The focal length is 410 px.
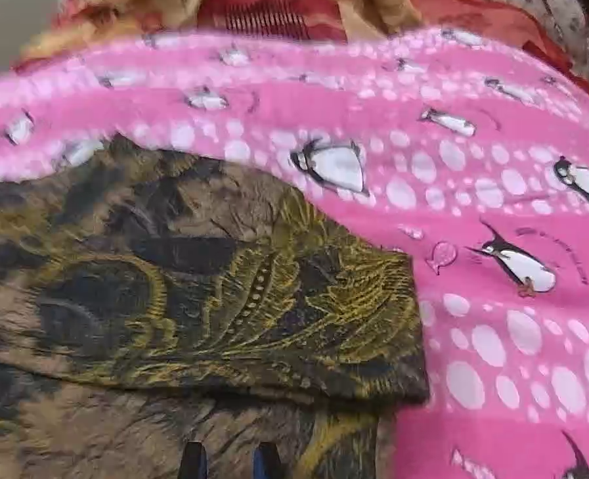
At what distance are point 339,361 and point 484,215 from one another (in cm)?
13.1

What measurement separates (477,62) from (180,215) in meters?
0.331

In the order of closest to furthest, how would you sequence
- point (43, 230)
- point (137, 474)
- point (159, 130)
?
1. point (137, 474)
2. point (43, 230)
3. point (159, 130)

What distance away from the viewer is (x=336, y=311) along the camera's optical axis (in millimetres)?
168

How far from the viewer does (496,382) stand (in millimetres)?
149

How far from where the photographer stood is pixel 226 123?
0.886 feet

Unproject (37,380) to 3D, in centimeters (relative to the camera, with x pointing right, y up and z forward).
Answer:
(-11.1, -5.7, 14.1)

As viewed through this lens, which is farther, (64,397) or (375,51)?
(375,51)

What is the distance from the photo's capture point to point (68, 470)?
114 mm

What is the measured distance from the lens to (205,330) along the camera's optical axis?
0.525 ft

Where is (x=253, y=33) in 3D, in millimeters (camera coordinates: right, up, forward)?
(-55, 375, 654)

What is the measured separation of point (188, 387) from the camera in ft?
0.451

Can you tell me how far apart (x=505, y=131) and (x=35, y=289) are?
31.3 cm

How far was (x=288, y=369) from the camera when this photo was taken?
0.144 meters

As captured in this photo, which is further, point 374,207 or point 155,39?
point 155,39

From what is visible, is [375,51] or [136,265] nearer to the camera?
[136,265]

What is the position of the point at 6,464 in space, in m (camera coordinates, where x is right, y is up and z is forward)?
(-0.115, -0.085, 0.111)

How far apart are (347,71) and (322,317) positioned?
0.274 m

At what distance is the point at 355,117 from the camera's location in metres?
0.275

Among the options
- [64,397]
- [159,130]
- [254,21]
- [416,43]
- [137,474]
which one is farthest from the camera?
[254,21]

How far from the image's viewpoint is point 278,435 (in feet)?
0.421

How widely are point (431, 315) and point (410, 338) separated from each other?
1.00 inches

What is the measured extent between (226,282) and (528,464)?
0.151m
